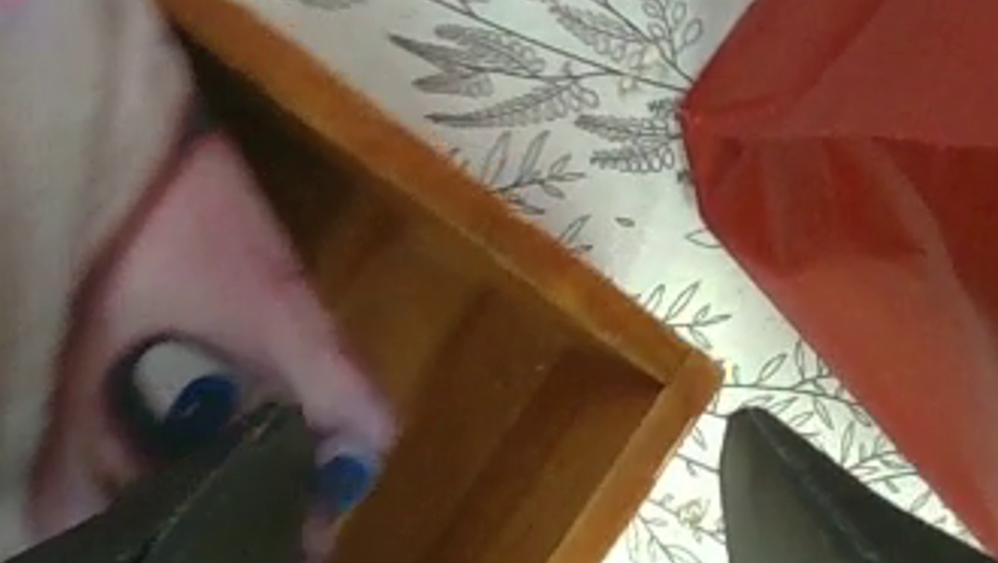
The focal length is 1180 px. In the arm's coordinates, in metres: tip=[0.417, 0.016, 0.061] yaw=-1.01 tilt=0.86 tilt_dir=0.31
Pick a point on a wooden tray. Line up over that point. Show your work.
Wooden tray: pixel (542, 391)
Spot straight below the gripper: (443, 389)
Gap right in the image ~ 0.015 m
Gap up in the image ~ 0.000 m
Image right, in the arm's axes = (cos(yaw), sin(yaw)) = (cos(-1.01), sin(-1.01)) = (0.532, -0.847)
Image up, in the arm's axes = (-sin(yaw), cos(yaw)) = (0.847, 0.532)
Move = gap right * image right + gap up * image up = 0.015 * (0.532, -0.847) + 0.000 * (0.847, 0.532) = (0.008, -0.013) m
Goal = tip + move = (0.417, 0.016) + (0.008, -0.013) = (0.425, 0.003) m
Length of the move = sqrt(0.008**2 + (-0.013)**2) = 0.015 m
Lined up already (within 0.02 m)? 0.015 < 0.02, so yes
